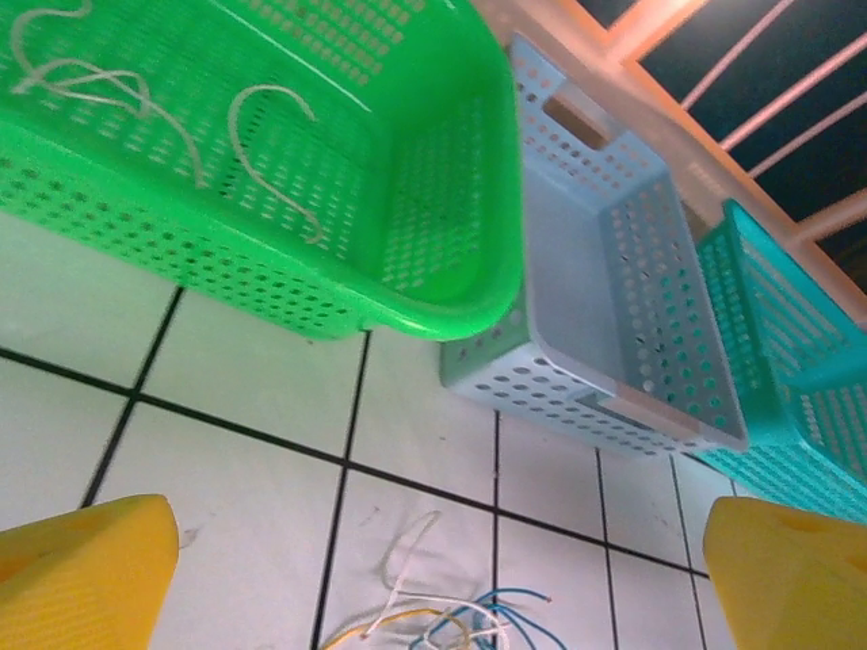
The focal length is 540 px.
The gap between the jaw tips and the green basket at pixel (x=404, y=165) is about 30 cm.
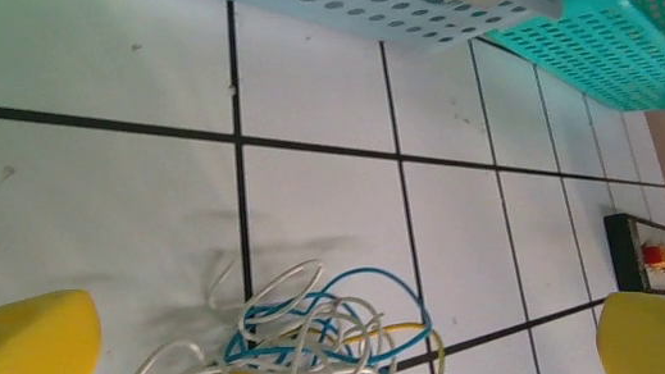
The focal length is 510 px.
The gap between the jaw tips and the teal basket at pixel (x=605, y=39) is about 34 cm.
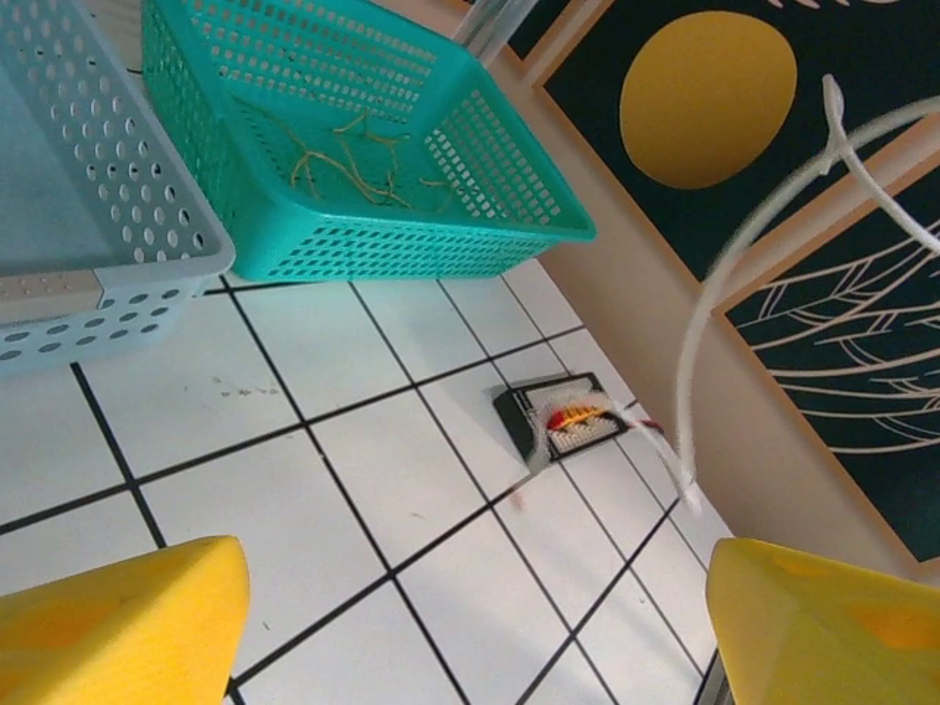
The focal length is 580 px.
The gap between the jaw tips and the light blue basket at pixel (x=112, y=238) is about 32 cm.
